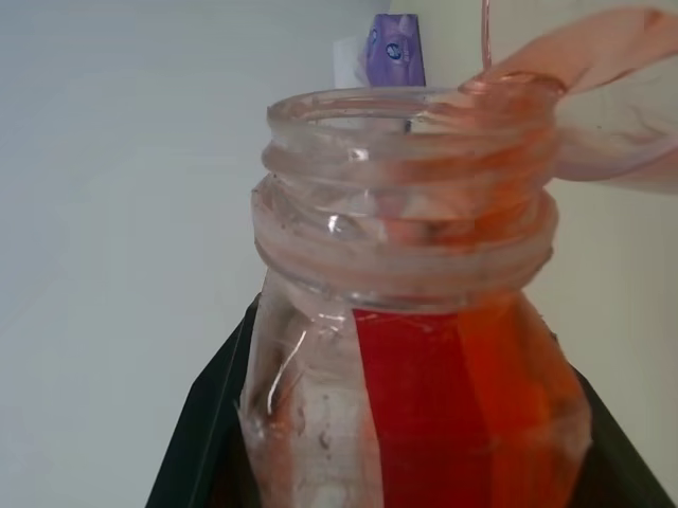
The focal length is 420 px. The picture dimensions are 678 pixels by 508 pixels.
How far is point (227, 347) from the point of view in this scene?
0.074 m

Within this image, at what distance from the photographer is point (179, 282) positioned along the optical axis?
0.556 m

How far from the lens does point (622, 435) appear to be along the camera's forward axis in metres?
0.070

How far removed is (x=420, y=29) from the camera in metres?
0.565

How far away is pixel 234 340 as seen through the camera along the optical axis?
0.074 m
